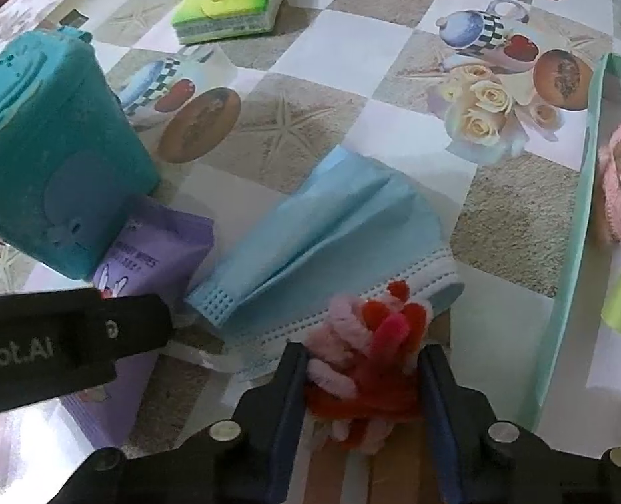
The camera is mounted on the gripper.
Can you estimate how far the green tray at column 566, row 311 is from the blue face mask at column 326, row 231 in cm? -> 8.6
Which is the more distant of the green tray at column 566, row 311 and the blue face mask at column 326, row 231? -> blue face mask
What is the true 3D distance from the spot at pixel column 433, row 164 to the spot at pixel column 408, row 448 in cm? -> 11.7
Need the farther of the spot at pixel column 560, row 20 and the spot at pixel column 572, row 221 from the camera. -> spot at pixel column 560, row 20
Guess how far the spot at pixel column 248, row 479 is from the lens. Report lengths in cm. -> 6.8
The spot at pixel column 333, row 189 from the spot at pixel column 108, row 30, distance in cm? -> 25.9
